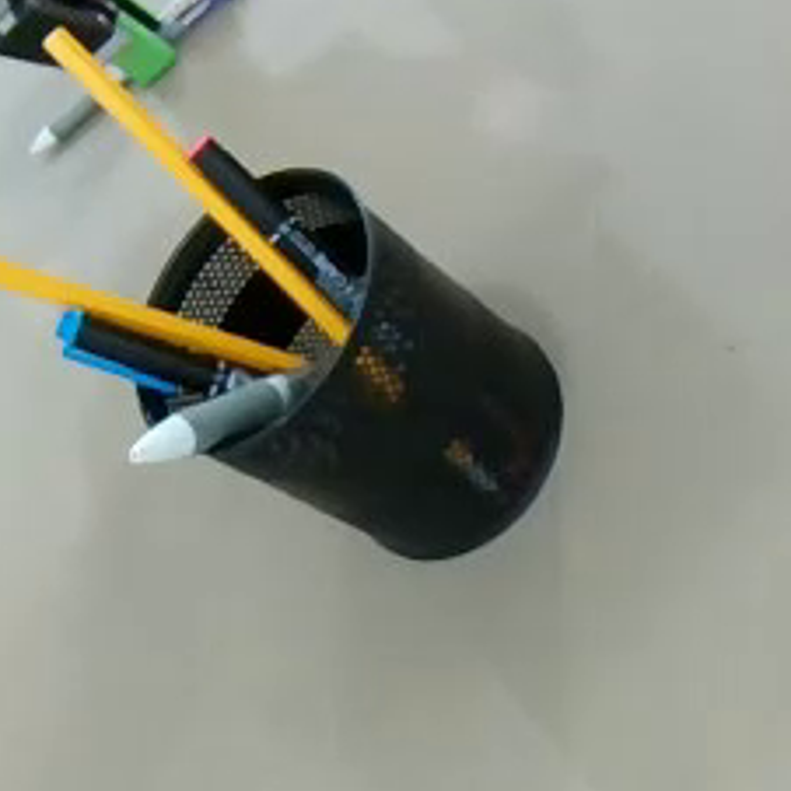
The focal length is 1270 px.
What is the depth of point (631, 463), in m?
0.36
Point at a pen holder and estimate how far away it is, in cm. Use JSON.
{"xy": [425, 428], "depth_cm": 33.3}
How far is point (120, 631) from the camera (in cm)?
45.0
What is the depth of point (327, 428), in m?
0.31
